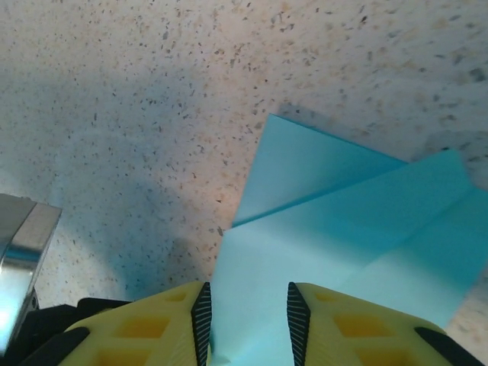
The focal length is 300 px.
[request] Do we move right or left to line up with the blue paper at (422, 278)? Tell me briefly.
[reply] Right!
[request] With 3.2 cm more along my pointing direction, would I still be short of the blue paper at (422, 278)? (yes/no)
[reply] No.
